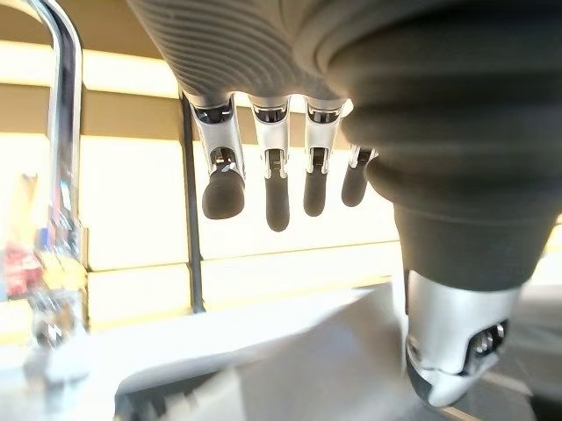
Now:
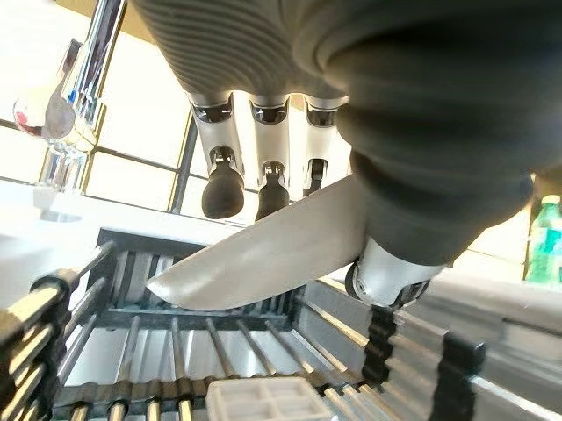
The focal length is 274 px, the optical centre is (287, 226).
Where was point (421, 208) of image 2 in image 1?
on the gripper
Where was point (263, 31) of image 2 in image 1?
on the gripper
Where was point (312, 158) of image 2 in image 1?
moved
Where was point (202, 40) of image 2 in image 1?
on the gripper
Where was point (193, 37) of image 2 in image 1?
on the gripper
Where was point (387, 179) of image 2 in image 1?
on the gripper
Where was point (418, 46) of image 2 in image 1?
on the gripper
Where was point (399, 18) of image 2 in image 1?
on the gripper
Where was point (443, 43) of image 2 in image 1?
on the gripper
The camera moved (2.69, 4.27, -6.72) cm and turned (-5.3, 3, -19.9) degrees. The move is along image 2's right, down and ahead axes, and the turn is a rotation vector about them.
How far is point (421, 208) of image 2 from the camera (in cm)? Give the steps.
Match in image 1: it moves with the camera, so can't triangulate
Depth ≈ 6.6 cm
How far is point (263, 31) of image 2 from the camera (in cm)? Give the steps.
Match in image 1: it moves with the camera, so can't triangulate
Depth ≈ 6.5 cm
